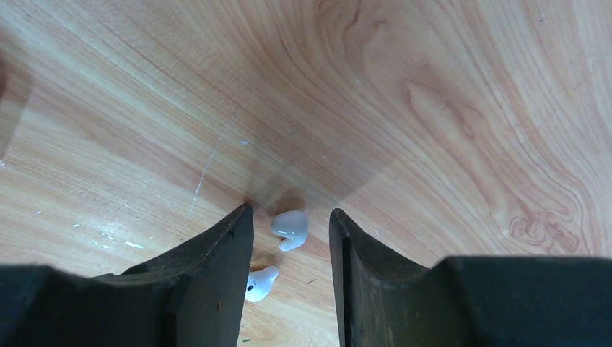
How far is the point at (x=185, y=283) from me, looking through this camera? It's about 6.1 centimetres away.
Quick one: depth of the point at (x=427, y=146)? I'd estimate 14.1 centimetres.
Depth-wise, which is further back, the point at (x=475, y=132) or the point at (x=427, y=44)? Probably the point at (x=475, y=132).
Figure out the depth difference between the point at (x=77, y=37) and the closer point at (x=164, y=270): Around 2.4 centimetres, I think.
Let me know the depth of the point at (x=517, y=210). It's 18.3 centimetres away.
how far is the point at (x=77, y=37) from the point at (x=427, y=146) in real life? Around 13.8 centimetres.
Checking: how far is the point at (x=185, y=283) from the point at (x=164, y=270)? Approximately 1.2 centimetres.
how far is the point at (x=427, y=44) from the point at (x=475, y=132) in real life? Roughly 5.2 centimetres in a straight line.
